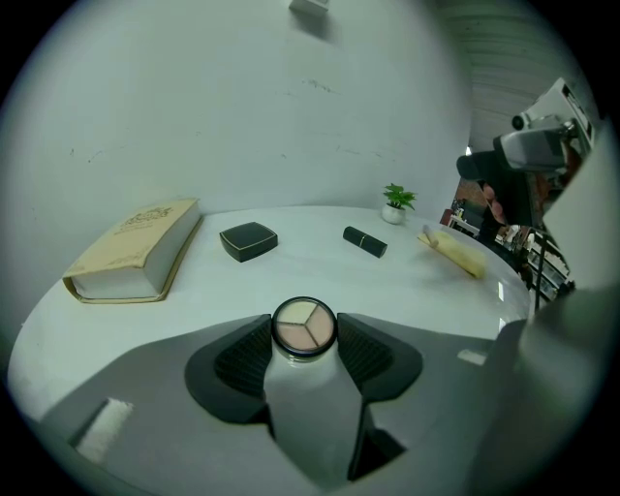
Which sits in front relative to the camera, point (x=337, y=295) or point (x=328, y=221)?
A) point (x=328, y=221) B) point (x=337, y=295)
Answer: B
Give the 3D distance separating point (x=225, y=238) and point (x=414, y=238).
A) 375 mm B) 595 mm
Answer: A
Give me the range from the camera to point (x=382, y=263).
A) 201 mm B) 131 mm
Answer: A
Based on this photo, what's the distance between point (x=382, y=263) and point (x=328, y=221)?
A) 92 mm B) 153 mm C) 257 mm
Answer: B
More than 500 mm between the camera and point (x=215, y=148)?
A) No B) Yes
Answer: A
